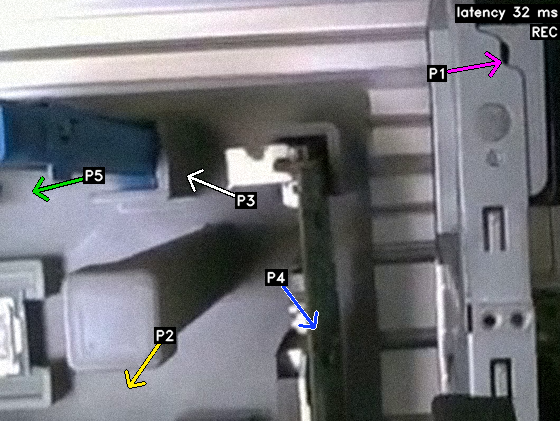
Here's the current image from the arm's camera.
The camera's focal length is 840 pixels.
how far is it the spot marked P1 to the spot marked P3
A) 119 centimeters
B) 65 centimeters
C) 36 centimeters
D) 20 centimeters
D

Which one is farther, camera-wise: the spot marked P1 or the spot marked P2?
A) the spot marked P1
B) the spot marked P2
B

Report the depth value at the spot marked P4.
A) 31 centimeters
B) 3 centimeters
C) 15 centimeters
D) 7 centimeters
A

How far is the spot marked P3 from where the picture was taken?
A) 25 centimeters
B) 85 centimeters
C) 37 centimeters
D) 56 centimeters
C

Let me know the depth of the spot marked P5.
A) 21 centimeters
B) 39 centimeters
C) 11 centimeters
B

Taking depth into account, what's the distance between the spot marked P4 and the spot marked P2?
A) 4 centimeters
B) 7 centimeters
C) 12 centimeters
C

